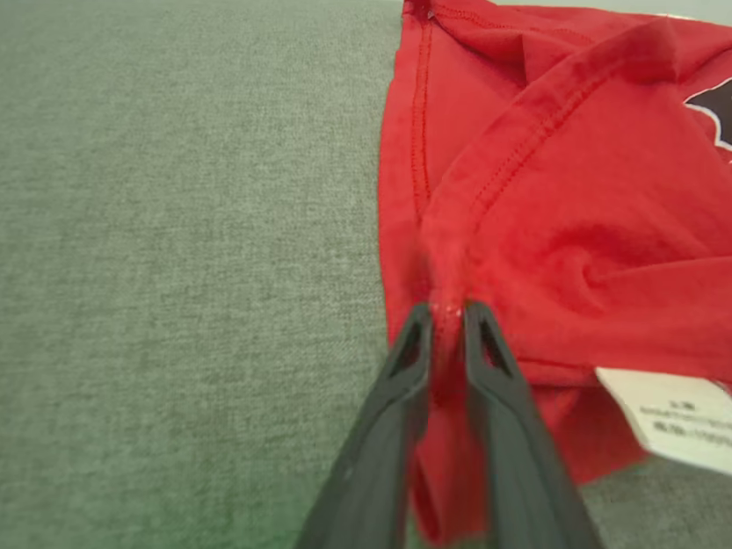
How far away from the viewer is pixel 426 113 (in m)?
0.159

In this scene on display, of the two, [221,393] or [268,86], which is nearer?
[221,393]

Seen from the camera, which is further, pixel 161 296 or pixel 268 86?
pixel 268 86

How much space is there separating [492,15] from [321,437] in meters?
0.216

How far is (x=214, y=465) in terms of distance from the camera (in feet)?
0.310

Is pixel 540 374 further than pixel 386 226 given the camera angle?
No

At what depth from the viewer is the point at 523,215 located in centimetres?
12.1

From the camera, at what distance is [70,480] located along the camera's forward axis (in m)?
0.094

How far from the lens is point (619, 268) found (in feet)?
0.372

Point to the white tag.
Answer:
(687, 425)

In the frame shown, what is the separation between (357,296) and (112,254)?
2.60 inches

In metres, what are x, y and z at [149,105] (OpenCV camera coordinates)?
(-0.078, -0.061, 0.168)

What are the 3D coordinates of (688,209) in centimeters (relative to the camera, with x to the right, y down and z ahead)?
(9.9, -2.0, 11.8)

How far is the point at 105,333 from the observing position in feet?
0.365

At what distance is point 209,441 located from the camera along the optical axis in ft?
0.319

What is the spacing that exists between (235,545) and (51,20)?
0.255 m

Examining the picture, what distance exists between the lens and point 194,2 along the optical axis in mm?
249

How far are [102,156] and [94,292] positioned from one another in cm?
5.5
